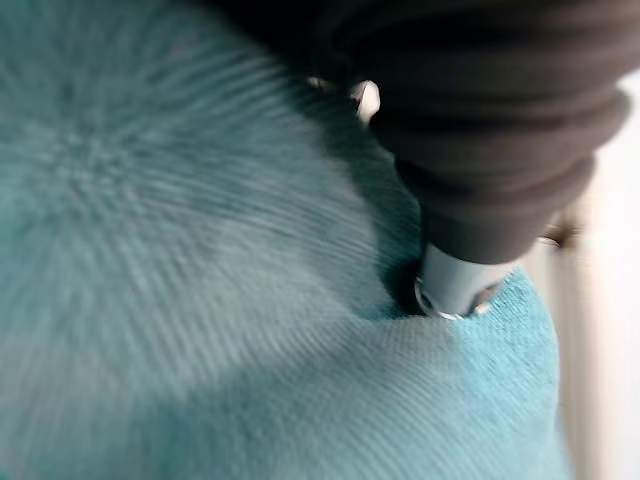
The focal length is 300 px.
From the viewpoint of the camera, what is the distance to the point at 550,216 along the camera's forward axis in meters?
0.074

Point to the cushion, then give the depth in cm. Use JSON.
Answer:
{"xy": [200, 300], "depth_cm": 7.5}

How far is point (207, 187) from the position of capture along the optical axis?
0.262 feet

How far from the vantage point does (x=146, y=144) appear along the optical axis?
0.075 metres

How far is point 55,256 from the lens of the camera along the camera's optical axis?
6.5cm

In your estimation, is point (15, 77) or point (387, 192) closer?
point (15, 77)

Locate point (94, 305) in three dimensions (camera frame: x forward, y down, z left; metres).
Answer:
(0.066, 0.013, 0.050)

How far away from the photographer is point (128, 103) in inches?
2.85

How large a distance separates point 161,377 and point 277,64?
8.5cm

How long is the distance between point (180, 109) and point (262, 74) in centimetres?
2.4

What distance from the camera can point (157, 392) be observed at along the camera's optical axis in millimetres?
66

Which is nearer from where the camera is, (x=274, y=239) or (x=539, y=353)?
(x=274, y=239)

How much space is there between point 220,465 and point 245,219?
67 millimetres

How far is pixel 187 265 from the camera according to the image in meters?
0.075

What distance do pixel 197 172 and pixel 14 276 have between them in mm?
48

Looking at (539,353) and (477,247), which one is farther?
(539,353)

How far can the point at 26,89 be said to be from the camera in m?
0.062

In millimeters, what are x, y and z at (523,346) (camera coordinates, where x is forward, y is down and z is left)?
(113, 37, -74)
